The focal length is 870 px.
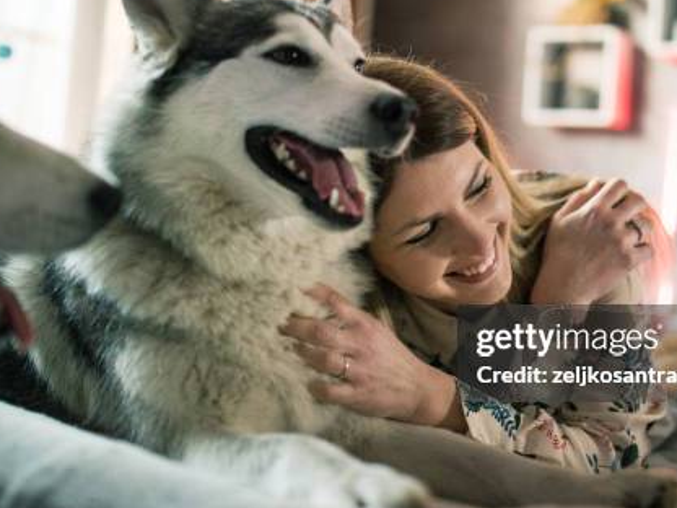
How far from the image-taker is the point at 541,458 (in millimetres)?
1021

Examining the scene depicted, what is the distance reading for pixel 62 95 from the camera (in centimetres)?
253

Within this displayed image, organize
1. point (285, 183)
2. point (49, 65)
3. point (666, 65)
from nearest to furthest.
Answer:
point (285, 183)
point (49, 65)
point (666, 65)

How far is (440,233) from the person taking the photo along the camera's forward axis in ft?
3.54

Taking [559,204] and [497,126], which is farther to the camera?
[497,126]

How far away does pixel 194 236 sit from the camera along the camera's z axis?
92cm

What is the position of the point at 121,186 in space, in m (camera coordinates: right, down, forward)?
(-0.23, -0.07, 0.92)

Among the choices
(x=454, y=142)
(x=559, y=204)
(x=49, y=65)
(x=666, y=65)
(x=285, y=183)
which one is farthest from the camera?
(x=666, y=65)

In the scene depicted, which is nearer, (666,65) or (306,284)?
(306,284)

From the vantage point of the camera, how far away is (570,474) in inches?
33.6

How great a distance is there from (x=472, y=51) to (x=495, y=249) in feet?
8.57

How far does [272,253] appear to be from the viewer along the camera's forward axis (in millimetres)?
938

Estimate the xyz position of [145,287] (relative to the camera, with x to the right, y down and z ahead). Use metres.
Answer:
(-0.20, 0.03, 0.91)

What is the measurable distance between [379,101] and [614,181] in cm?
57

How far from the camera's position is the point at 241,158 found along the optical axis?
907 mm

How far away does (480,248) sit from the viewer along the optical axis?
106 cm

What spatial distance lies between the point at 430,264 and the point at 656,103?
2396 mm

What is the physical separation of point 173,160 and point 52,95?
1767mm

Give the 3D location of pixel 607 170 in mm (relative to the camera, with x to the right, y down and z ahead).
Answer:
(1017, -316, 3268)

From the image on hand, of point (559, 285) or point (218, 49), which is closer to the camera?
point (218, 49)

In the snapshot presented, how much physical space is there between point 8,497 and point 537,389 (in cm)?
62

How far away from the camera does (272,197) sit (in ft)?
2.92

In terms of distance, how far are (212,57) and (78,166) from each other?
267 mm
